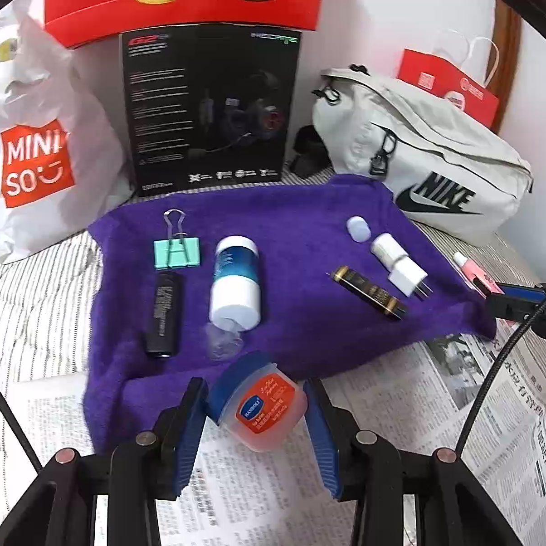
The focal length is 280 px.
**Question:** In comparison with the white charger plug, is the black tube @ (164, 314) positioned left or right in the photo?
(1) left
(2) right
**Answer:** 1

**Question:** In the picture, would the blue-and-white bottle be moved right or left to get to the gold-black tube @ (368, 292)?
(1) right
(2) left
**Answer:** 1

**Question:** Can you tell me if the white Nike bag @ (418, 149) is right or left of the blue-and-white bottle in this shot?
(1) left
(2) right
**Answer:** 2

